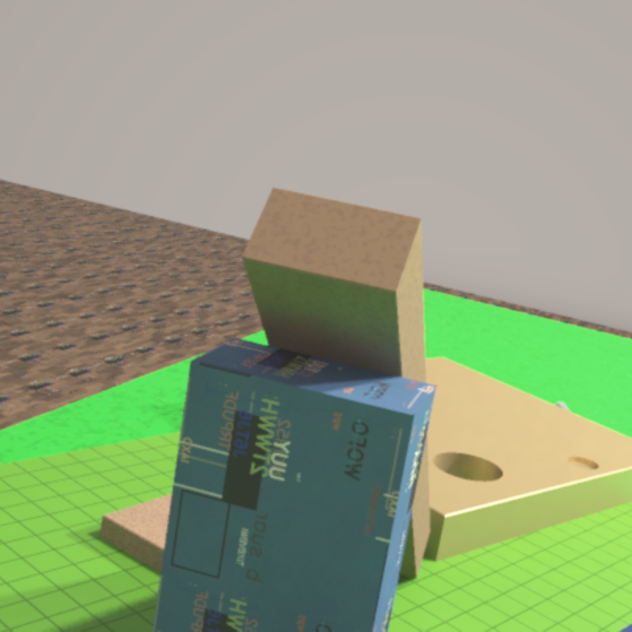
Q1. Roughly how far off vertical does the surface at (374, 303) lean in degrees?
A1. Approx. 47 degrees.

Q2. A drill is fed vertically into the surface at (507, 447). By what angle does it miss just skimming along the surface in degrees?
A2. Approx. 90 degrees.

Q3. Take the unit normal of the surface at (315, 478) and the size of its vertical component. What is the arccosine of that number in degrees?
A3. Approx. 90 degrees.

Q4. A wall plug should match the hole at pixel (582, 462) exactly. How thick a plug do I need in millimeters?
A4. Approx. 18mm.

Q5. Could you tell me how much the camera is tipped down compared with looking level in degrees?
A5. Approx. 13 degrees.

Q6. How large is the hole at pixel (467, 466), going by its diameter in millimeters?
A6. Approx. 38mm.

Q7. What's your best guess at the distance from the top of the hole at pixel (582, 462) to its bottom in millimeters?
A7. Approx. 3mm.

